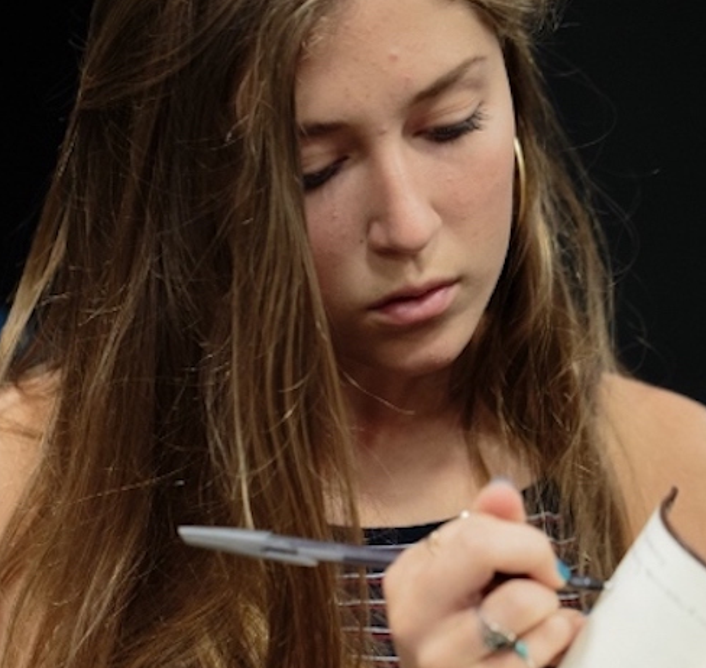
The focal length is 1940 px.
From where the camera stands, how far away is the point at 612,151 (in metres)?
2.58

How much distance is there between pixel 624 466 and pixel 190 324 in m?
0.38

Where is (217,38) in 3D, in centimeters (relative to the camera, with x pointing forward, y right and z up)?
(121, -8, 18)

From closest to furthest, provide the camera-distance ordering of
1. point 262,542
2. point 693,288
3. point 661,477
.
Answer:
point 262,542 → point 661,477 → point 693,288

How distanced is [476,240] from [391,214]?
0.27 feet

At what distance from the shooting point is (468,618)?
99 centimetres

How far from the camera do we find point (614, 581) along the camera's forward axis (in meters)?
0.99

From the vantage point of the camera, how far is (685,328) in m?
2.73

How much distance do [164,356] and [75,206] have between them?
13 cm

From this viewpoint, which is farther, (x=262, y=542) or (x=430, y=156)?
(x=430, y=156)

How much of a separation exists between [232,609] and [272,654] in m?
0.05

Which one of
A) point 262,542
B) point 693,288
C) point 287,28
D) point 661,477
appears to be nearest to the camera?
point 262,542

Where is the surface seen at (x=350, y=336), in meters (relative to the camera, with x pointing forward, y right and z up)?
(1.30, 0.00, 0.00)

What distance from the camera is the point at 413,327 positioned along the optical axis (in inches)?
49.9

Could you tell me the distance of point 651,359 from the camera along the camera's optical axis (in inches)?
106

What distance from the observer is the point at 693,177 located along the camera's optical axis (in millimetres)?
2683

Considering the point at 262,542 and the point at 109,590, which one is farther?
the point at 109,590

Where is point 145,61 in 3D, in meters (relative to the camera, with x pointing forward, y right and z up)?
(1.25, -0.13, 0.18)

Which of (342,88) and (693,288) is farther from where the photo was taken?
(693,288)

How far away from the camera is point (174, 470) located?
1296 mm

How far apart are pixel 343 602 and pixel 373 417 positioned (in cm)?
14

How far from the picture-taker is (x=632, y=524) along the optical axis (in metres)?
1.45

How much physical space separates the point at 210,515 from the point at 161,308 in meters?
0.14
